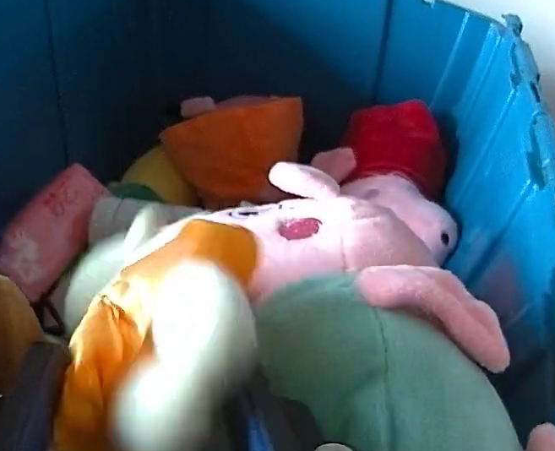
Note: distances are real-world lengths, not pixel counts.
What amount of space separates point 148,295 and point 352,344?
0.169 feet

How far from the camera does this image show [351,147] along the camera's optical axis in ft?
1.432

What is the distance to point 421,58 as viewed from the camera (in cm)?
45.0

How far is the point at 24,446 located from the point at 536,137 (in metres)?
0.279

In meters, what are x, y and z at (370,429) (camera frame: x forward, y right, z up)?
(0.111, 0.023, -0.046)

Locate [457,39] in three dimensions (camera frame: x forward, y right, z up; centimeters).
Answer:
(43.0, 17.0, 16.2)

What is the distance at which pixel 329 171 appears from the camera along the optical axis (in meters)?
0.422

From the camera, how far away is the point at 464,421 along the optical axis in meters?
0.116

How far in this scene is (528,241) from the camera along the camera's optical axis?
0.750ft

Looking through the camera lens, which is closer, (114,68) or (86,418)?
(86,418)

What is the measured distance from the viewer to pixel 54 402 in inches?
3.80

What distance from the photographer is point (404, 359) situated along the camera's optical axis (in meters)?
0.123

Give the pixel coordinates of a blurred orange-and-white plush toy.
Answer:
(152, 321)

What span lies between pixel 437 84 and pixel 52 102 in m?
0.349

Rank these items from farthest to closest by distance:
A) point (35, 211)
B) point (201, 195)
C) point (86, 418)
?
point (201, 195) > point (35, 211) > point (86, 418)

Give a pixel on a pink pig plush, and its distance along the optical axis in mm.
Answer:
[329, 236], 187 mm

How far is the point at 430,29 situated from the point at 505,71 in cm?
10.1

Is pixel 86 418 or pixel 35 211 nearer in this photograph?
pixel 86 418

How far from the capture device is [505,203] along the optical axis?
0.275m
